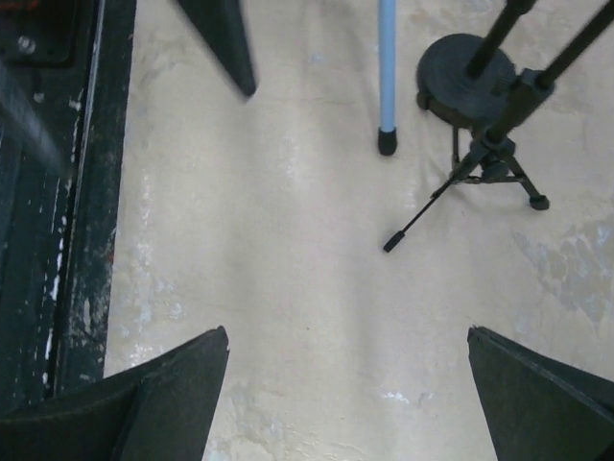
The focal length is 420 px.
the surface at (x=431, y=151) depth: 0.408 m
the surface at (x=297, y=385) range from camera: 0.343 m
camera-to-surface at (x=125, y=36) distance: 0.434 m
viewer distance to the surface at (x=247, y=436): 0.332 m
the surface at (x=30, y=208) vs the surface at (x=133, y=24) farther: The surface at (x=133, y=24)
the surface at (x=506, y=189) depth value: 0.398 m
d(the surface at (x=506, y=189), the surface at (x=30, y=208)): 0.432 m
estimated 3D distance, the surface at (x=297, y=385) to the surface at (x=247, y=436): 0.054 m
